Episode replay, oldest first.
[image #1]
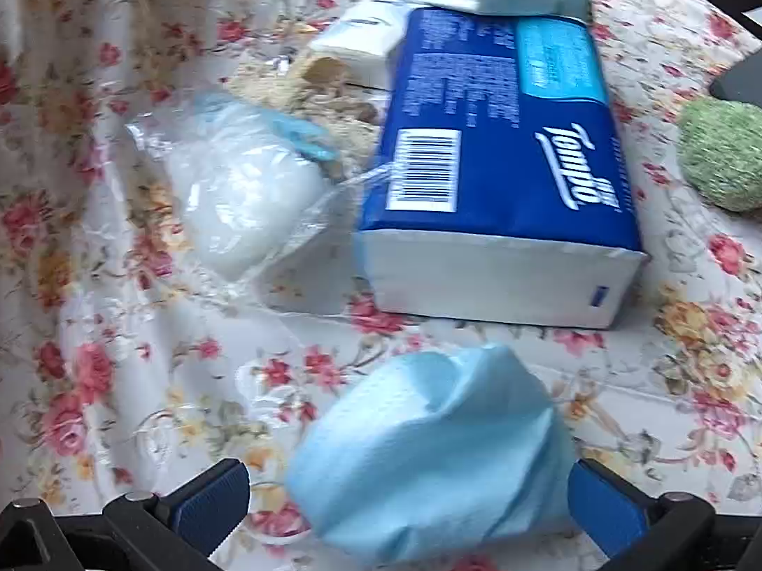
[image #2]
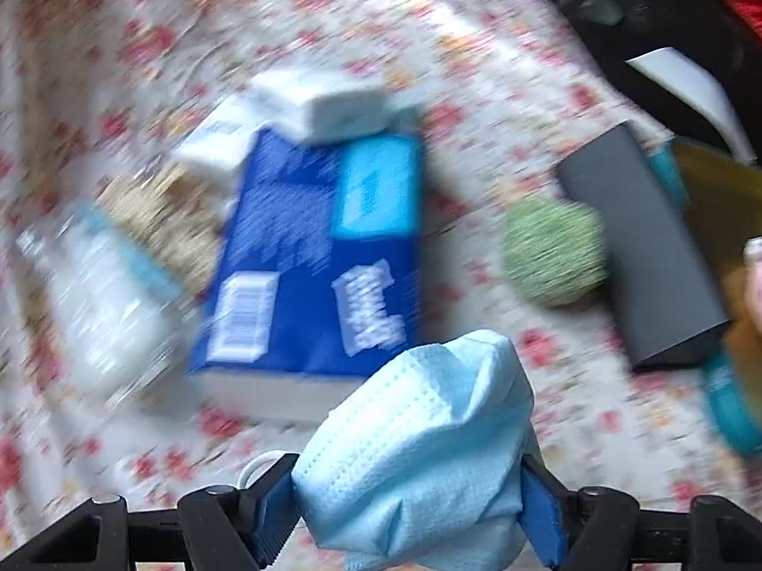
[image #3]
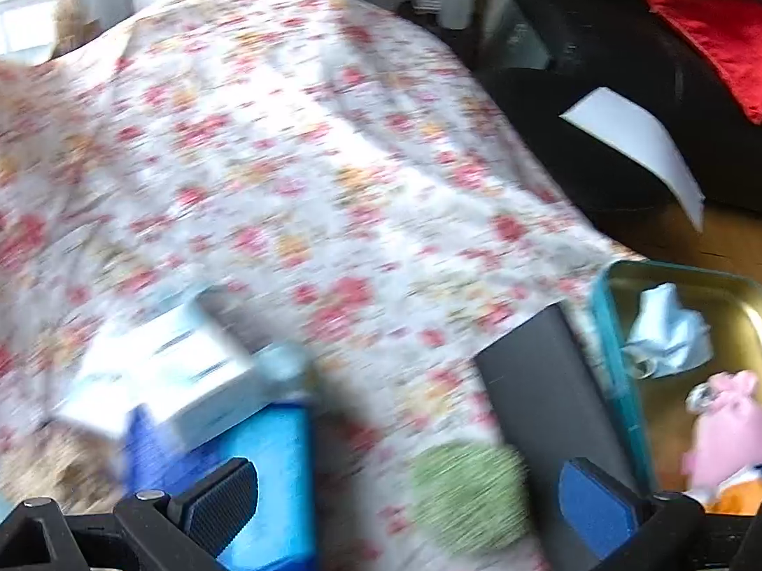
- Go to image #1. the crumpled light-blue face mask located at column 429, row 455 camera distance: 12.7cm
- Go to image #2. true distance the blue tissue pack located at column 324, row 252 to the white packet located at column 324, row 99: 7.9cm
